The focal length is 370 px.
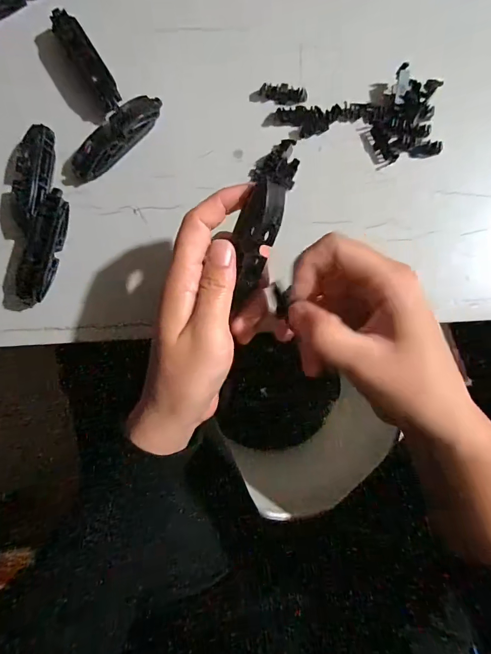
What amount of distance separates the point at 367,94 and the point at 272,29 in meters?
0.09

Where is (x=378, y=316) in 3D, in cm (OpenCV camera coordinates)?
(6.7, -0.5, 18.6)

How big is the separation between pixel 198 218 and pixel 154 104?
127 mm

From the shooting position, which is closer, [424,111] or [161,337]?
[161,337]

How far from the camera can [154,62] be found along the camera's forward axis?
0.27m

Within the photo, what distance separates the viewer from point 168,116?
0.896 ft

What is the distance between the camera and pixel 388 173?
28.1cm

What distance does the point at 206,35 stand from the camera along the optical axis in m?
0.28

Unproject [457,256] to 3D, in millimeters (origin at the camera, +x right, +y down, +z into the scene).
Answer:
(160, -53, 279)

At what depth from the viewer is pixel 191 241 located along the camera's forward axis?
20.3 cm

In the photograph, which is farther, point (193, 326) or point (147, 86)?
point (147, 86)

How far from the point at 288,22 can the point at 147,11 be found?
106 mm

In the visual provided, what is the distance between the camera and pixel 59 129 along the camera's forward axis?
0.34 meters

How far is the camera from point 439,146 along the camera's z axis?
27.6 centimetres

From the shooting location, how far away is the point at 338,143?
28.0cm

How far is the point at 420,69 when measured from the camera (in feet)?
0.93

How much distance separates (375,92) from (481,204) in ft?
0.38

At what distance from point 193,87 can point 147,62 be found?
0.04m

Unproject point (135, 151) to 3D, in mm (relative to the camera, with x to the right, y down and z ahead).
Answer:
(-80, -127, 268)

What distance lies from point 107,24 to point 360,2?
0.631ft
